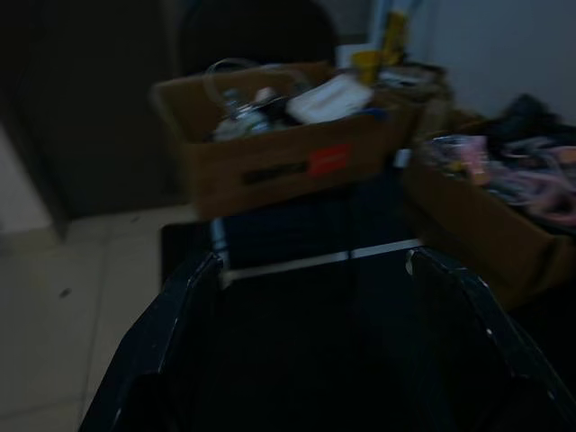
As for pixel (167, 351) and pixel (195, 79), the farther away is pixel (195, 79).
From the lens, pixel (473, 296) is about 8.0 centimeters away.
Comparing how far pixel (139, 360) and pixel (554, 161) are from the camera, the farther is pixel (554, 161).
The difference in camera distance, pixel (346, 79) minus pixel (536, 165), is -13.1 centimeters.
